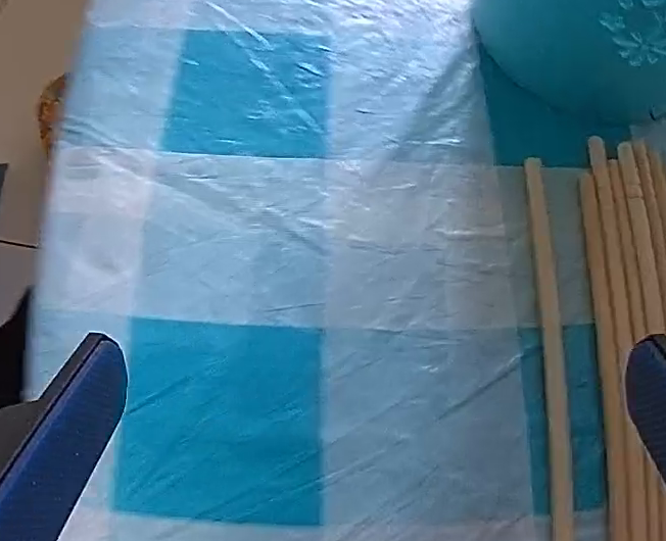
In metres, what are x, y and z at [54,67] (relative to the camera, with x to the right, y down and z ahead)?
(-0.371, -0.253, 0.739)

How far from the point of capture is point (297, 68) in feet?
0.700

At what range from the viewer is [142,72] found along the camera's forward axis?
0.688 ft

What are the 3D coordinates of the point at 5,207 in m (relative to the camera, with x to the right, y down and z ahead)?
(-0.380, -0.060, 0.658)

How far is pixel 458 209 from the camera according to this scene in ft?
0.635

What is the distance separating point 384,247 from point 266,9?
107 mm

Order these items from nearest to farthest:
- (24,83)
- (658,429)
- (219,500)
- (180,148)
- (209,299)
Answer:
(658,429) → (219,500) → (209,299) → (180,148) → (24,83)

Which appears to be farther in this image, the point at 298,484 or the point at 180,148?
the point at 180,148

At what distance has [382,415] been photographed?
167 millimetres

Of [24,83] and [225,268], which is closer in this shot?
[225,268]

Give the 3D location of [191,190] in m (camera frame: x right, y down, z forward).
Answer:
(-0.044, -0.024, 0.192)

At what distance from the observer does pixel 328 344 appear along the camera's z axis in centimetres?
17.5

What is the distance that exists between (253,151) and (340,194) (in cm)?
3.2

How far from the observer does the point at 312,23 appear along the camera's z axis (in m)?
0.222

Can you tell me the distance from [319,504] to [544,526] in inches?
2.37

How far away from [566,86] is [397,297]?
0.311 feet

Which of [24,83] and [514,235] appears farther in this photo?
[24,83]

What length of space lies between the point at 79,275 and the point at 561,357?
5.64 inches

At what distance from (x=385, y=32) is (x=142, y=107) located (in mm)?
94

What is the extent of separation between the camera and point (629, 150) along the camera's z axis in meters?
0.197

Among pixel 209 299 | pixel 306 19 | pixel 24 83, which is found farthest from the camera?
pixel 24 83

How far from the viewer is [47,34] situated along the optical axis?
761mm

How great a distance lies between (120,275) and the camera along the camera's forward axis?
0.590 feet
